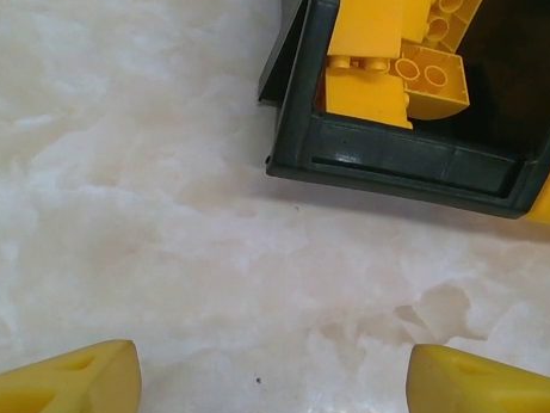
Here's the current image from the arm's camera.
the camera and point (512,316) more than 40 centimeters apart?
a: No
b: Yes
a
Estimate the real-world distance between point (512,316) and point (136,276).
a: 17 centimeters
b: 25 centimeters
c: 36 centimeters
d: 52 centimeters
a
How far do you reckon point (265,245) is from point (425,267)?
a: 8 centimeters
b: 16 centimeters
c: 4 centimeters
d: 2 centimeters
a
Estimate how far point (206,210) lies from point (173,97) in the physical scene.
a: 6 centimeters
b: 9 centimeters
a
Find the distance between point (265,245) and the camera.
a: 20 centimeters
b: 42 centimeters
a
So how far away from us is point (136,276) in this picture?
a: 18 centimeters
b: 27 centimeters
a
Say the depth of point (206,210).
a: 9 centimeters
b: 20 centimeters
b
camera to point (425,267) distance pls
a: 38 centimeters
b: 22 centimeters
b
